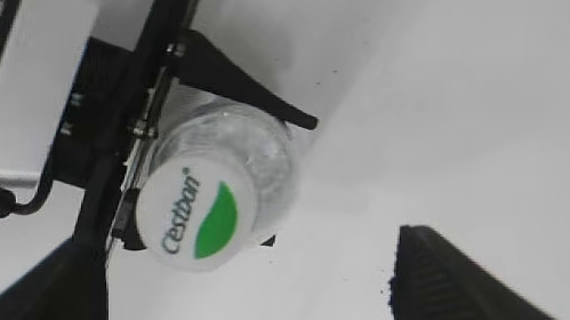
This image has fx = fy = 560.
The white cap is at a depth of 14.3 cm.
The true width of the white cap is 3.1 cm.
